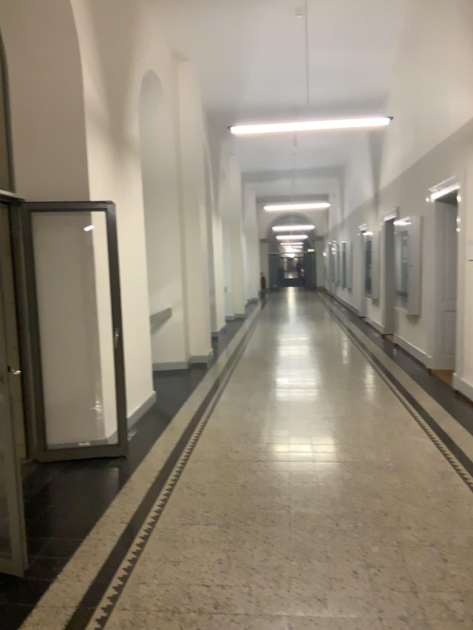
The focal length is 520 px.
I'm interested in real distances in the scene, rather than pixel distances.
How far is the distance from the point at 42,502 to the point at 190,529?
110cm

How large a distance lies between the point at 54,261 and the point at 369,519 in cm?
308

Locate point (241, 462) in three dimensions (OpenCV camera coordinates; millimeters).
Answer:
(47, 1211, 4094)

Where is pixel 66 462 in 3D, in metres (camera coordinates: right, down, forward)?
(-1.34, 1.23, 4.16)

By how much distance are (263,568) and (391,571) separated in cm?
64

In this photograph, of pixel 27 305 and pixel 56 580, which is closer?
pixel 56 580

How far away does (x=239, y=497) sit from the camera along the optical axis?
11.5ft

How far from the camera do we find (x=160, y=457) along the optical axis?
416 cm

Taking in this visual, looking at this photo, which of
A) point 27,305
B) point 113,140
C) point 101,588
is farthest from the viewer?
point 113,140

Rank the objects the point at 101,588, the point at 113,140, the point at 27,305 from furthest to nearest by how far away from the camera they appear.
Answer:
the point at 113,140
the point at 27,305
the point at 101,588

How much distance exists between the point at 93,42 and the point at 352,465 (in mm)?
4084

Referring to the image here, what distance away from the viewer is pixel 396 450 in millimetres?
4223

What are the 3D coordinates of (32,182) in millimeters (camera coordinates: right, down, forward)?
(-1651, -1023, 4246)

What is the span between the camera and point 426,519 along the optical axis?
313 cm

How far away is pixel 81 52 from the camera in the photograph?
4.37 meters

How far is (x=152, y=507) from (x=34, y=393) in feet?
5.20

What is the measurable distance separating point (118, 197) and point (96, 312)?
1.18 meters

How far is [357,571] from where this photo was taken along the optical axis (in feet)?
8.65

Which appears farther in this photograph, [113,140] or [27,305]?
[113,140]

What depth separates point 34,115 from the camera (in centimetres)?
420

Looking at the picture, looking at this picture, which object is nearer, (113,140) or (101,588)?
(101,588)

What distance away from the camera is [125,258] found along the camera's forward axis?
4996mm

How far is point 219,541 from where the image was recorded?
295 centimetres
